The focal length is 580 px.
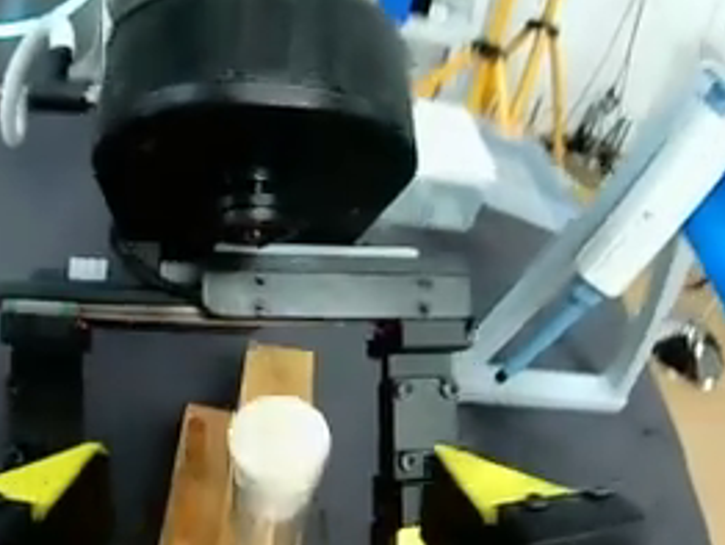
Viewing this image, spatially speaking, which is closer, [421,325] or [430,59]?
[421,325]

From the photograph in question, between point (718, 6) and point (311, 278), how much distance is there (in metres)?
2.893

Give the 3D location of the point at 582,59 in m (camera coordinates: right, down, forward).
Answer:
(0.995, -0.909, 2.325)

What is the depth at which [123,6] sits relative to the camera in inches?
6.66

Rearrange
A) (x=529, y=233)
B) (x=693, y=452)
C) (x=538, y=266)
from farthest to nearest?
(x=693, y=452)
(x=529, y=233)
(x=538, y=266)

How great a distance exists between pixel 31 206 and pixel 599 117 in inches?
98.92

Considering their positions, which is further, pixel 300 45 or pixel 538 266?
pixel 538 266

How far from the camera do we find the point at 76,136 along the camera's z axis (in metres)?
0.545

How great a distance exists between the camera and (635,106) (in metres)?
2.503

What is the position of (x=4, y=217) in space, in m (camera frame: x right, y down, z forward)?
(-0.311, -0.047, 0.440)

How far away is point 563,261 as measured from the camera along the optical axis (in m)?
0.336

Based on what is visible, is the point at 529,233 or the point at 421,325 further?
the point at 529,233

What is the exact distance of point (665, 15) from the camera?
2192 millimetres

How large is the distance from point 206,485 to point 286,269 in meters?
0.211

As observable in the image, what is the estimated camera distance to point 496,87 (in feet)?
5.654

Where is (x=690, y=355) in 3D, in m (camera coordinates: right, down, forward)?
(1.078, 0.275, 1.678)

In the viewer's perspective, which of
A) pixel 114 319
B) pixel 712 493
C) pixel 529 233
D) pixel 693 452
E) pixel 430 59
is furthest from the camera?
pixel 430 59

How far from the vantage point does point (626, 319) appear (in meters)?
0.525

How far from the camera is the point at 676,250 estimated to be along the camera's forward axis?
0.329 m

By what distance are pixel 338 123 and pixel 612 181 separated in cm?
25.2

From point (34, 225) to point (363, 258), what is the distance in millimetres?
399

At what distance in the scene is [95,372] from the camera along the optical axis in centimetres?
36.0

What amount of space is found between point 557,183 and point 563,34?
1.983 metres
